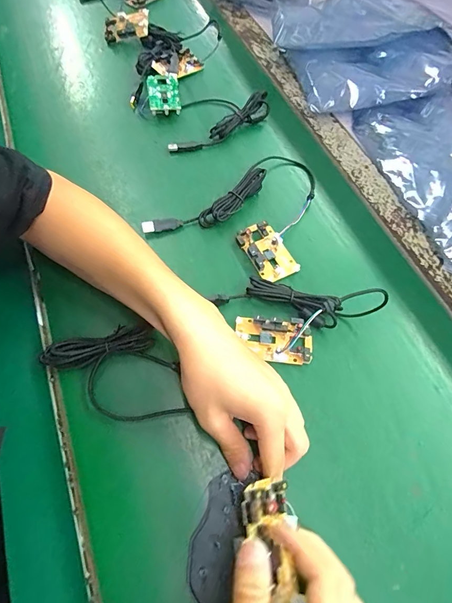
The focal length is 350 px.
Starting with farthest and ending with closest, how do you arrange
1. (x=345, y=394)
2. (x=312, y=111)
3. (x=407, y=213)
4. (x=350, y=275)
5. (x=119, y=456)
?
(x=312, y=111)
(x=407, y=213)
(x=350, y=275)
(x=345, y=394)
(x=119, y=456)

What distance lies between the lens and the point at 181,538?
0.288 metres

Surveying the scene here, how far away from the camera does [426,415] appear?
13.48 inches

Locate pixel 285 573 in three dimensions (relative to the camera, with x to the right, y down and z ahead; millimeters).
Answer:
(42, 191, 256)

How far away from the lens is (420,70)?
544 mm

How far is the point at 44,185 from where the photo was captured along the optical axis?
0.338 meters

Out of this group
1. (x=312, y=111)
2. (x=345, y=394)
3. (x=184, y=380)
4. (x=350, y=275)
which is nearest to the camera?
(x=184, y=380)

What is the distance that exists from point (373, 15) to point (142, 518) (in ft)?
2.584

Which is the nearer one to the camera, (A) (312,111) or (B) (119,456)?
(B) (119,456)

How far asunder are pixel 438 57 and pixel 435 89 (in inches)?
2.00

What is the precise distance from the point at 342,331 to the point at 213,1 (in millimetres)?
727

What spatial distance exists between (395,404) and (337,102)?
1.478ft

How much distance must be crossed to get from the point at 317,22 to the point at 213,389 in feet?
2.088

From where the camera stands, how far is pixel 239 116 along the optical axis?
0.494 m

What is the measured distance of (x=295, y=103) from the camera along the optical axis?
54.4 centimetres

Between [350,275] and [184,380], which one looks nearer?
[184,380]

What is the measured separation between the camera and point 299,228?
1.439 feet

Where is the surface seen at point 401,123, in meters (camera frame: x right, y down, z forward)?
(0.263, -0.265, 0.514)

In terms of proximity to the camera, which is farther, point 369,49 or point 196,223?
point 369,49

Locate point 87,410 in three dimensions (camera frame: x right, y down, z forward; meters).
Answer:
(-0.126, 0.099, 0.329)

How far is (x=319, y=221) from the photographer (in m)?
0.446

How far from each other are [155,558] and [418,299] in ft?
1.162

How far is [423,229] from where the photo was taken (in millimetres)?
434
